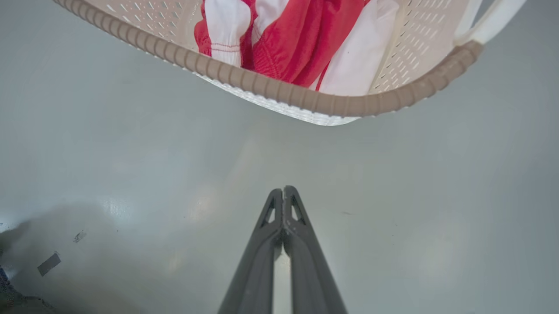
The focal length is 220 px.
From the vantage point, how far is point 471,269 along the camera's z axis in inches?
9.40

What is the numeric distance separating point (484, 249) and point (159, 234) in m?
0.407

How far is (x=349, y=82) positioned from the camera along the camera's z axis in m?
0.199

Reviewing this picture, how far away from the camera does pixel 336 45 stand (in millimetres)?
180

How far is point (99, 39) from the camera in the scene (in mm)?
326

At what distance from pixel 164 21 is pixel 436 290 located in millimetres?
405

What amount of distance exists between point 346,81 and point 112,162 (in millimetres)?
340

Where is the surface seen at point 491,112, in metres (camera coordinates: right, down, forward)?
(0.239, -0.068, 0.237)

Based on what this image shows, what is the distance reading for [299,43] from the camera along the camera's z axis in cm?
16.4

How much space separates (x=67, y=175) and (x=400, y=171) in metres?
0.481

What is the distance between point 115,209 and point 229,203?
178mm

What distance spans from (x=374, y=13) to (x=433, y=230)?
0.769ft

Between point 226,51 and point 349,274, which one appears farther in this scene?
point 349,274

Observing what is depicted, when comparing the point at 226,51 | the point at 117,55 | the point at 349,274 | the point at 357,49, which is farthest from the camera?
the point at 117,55

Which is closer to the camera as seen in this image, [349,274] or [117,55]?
[349,274]

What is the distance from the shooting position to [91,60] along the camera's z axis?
33.1 cm

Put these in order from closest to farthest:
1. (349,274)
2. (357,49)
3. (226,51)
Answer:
(226,51) → (357,49) → (349,274)

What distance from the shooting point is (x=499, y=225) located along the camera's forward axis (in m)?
0.235

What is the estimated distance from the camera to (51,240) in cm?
33.5

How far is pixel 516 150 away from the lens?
0.233 meters

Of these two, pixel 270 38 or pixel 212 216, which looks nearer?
pixel 270 38

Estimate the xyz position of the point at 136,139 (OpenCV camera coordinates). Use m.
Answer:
(-0.210, -0.048, 0.314)

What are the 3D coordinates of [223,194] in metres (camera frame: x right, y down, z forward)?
(-0.075, 0.029, 0.289)
